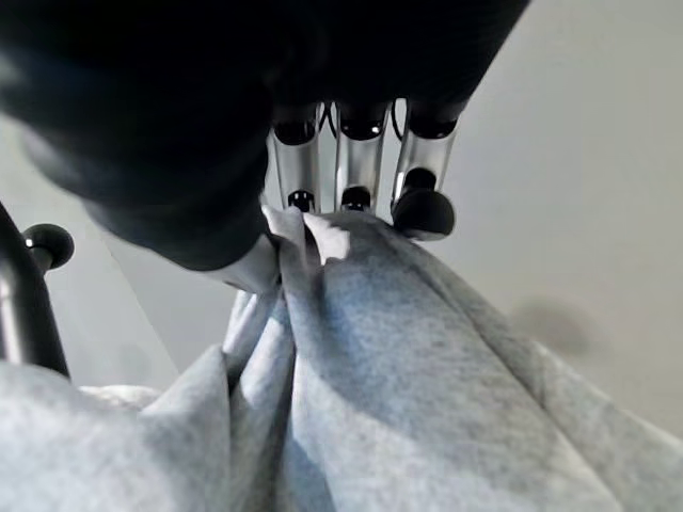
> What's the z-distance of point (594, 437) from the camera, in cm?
6.5
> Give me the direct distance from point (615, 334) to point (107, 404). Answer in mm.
468
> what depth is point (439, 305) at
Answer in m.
0.087
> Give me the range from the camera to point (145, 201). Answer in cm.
5.8
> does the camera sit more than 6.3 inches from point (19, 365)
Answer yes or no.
No.
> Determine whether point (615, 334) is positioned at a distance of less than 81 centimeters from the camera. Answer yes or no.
Yes.
